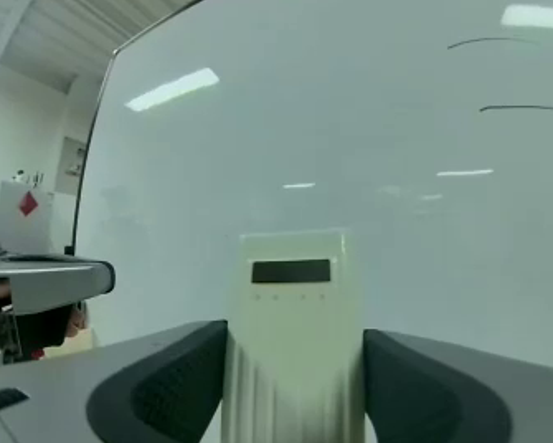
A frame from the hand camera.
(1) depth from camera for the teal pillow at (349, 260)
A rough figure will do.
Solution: I can't answer that: there isn't a teal pillow in the photo.
